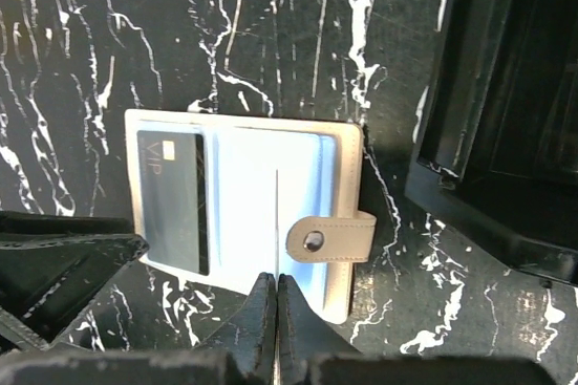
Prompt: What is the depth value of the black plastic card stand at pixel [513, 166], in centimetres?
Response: 16.1 centimetres

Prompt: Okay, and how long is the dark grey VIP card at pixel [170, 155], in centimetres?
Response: 8.4 centimetres

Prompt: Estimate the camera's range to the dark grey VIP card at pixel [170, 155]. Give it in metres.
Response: 0.245 metres

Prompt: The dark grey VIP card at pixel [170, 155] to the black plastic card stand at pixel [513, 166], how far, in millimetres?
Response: 180 millimetres

